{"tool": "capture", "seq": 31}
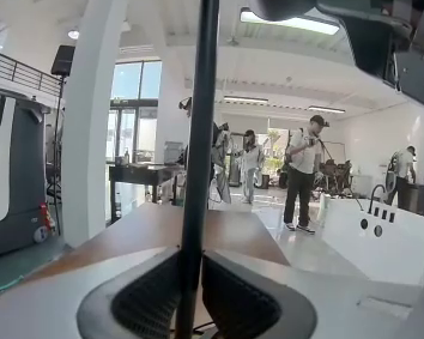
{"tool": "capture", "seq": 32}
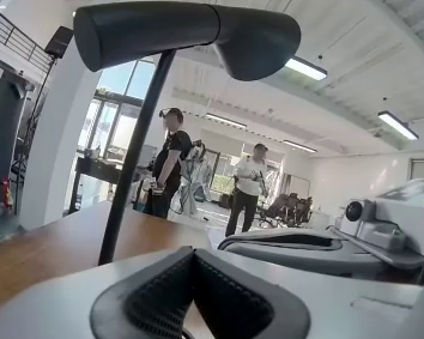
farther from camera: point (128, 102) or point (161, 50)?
Point (128, 102) lies farther out.

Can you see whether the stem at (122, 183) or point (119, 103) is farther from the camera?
The farther one is point (119, 103).

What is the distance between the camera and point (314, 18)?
Maybe 1.47 m.

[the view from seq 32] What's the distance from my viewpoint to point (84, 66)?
0.89 m, roughly.

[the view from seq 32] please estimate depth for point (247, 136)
Point (247, 136) sits about 5.08 m away.

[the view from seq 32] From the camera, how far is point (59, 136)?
Its depth is about 0.89 m.

